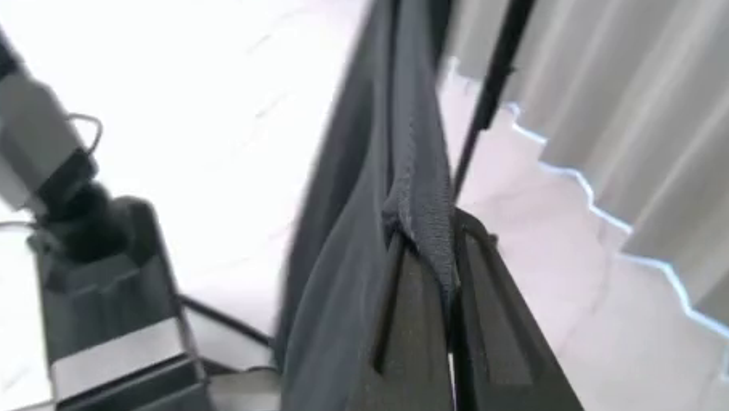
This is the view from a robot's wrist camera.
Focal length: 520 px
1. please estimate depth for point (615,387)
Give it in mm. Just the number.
1177
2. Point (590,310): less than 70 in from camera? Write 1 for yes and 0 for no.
1
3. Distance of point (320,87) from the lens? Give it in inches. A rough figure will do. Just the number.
74
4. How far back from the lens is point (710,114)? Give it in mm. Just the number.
1233
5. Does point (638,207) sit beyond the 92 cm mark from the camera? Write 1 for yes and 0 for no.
1
